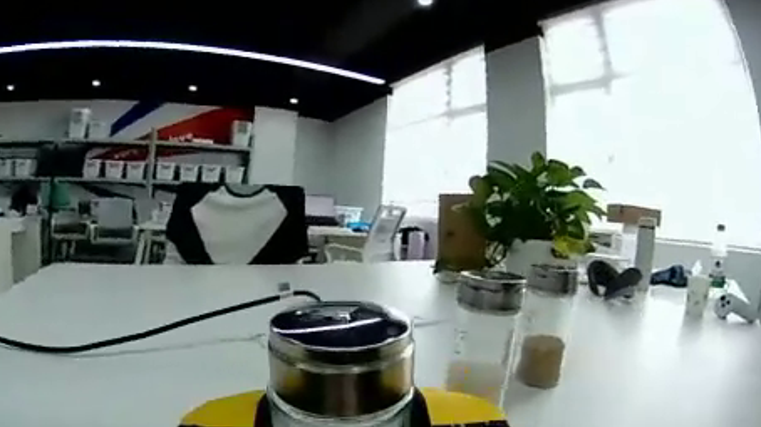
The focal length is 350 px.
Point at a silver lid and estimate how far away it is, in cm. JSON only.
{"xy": [339, 352], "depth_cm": 8.5}
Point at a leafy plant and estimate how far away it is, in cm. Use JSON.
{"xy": [518, 205], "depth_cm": 84.4}
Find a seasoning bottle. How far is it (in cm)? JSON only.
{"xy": [488, 293], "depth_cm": 23.1}
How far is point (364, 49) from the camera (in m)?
3.73
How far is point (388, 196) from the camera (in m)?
4.36
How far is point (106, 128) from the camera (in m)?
3.91
